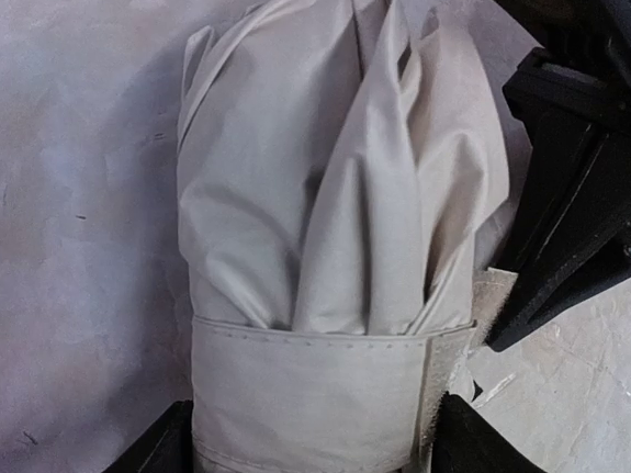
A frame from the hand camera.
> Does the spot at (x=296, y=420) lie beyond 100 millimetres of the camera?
no
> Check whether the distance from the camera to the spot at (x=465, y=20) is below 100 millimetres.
no
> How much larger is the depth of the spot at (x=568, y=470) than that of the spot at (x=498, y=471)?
about 77 millimetres
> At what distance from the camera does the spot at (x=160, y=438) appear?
about 70 millimetres
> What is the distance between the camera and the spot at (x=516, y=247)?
about 114 millimetres
